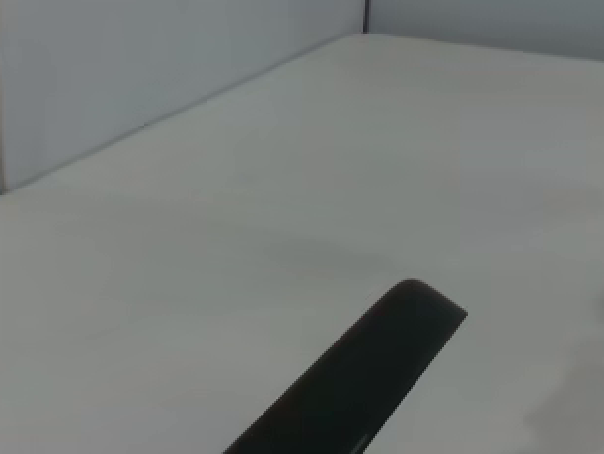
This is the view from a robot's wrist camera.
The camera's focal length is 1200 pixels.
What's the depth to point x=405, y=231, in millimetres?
498 mm
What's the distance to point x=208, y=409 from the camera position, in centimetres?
36.1 cm
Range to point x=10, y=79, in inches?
19.7 in
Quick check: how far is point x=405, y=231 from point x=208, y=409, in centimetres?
16.3 cm
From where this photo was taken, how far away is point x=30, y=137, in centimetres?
52.1 cm
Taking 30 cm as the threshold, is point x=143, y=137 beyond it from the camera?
yep
